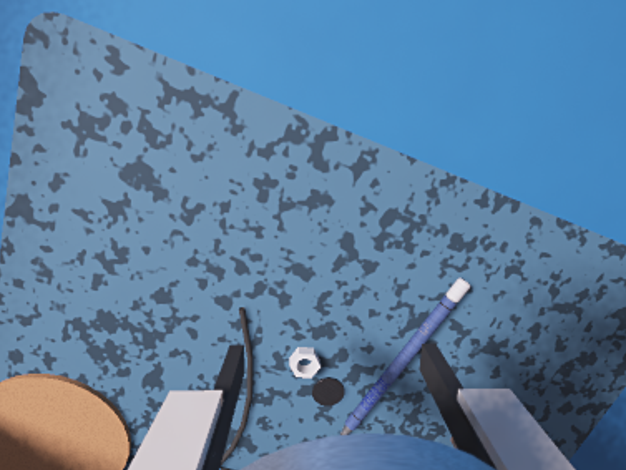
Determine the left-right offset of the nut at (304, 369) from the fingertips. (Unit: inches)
0.4 inches left.
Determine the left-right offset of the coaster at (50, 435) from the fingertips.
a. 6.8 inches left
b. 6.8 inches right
a.
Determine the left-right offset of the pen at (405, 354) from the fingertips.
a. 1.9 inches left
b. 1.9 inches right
b.
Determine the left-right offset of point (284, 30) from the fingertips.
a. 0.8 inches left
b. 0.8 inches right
a.
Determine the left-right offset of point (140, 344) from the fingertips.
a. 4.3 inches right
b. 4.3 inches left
b.
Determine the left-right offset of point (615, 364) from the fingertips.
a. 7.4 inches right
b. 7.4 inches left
a.
